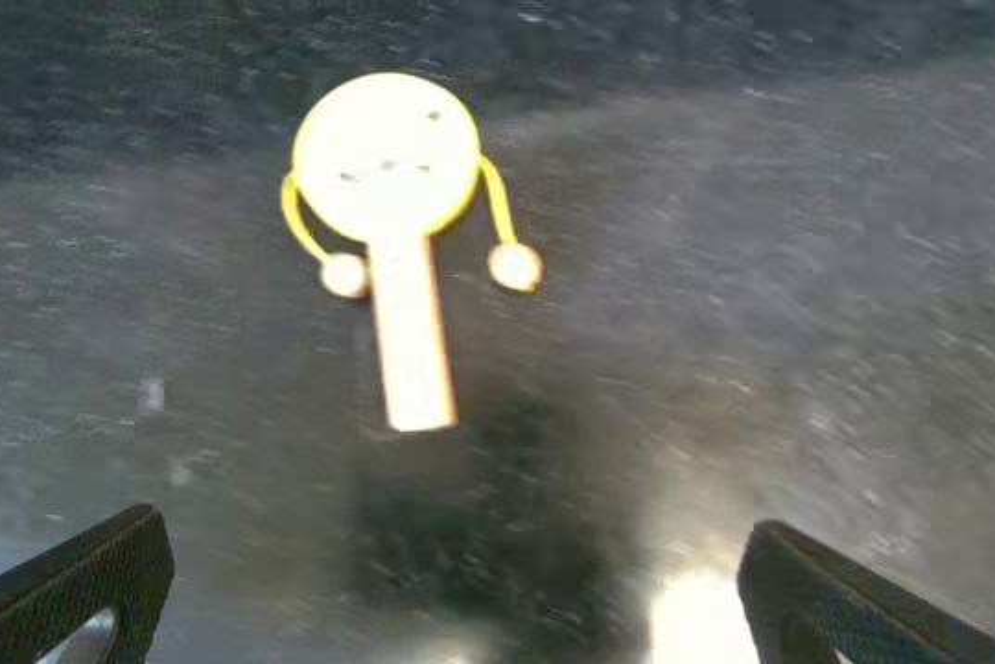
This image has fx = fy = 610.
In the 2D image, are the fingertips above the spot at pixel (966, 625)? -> Yes.
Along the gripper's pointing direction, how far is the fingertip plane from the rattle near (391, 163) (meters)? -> 0.094 meters.
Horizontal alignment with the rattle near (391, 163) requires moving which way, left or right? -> Left.
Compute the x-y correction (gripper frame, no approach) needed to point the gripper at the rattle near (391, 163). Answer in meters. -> 0.019 meters left, 0.038 meters up.
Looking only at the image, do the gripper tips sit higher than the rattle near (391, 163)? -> No.
